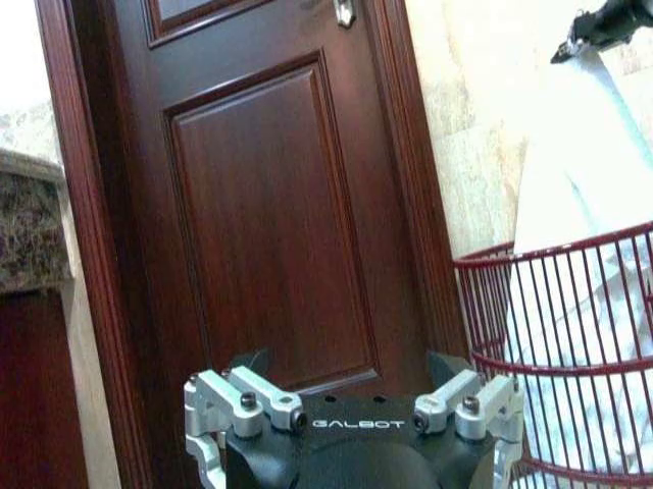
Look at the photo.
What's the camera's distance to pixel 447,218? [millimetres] 713 mm
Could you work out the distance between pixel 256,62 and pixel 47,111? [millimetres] 490 mm
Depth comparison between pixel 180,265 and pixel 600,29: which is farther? pixel 180,265
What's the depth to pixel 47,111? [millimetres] 772 mm
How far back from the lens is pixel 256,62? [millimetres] 854 mm
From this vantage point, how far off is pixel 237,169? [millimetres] 860 mm
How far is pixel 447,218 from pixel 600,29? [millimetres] 332 mm
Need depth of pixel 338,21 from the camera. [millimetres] 834 mm
